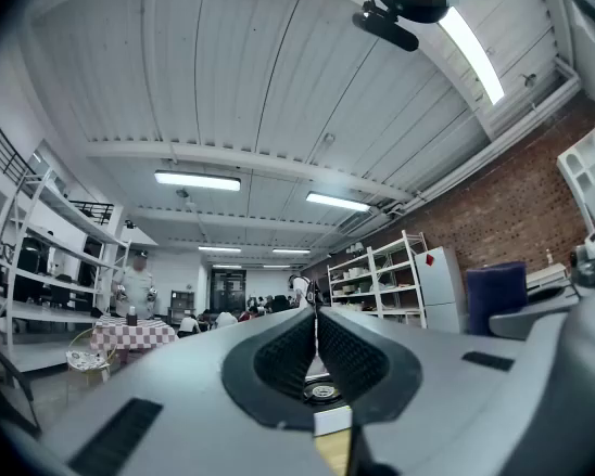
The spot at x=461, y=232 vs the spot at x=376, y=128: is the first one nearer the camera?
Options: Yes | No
No

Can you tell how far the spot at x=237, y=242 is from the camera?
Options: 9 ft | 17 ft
17 ft

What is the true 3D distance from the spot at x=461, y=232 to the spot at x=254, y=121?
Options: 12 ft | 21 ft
12 ft

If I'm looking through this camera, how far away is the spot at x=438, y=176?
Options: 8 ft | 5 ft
8 ft

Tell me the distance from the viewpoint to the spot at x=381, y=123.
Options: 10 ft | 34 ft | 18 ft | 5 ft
5 ft

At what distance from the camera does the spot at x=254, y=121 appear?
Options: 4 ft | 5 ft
5 ft

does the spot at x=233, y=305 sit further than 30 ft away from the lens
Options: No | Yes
No

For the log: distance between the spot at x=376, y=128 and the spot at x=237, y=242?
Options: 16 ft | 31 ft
16 ft

